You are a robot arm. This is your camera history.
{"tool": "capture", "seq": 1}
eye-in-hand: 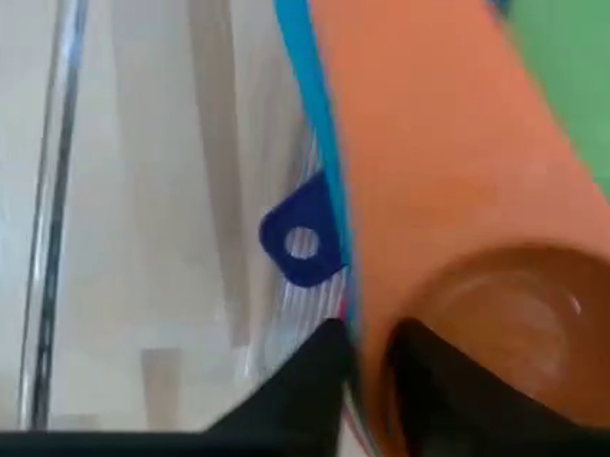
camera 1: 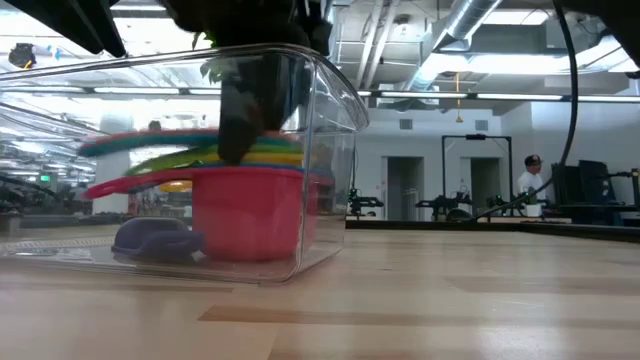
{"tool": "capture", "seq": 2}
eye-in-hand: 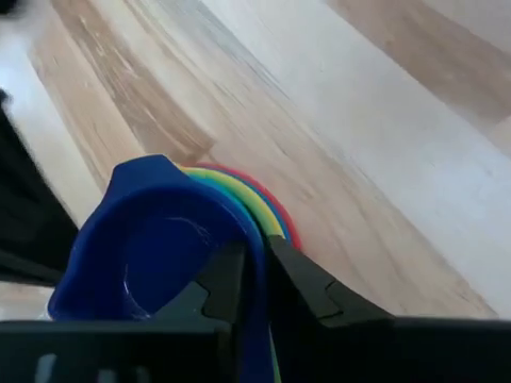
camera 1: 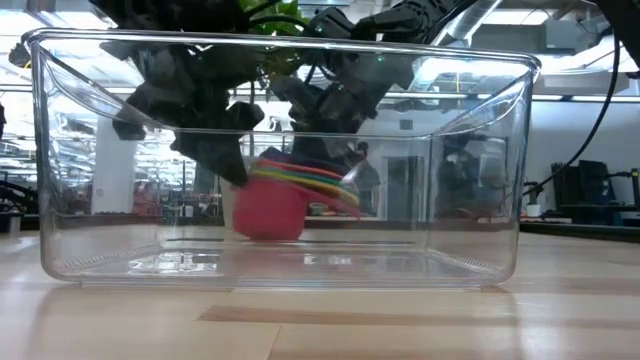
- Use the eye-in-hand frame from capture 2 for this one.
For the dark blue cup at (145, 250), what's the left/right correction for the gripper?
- Roughly 1.4 inches left for the dark blue cup at (145, 250).
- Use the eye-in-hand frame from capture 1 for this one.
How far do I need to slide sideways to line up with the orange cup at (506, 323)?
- Looks like 1.3 inches right.
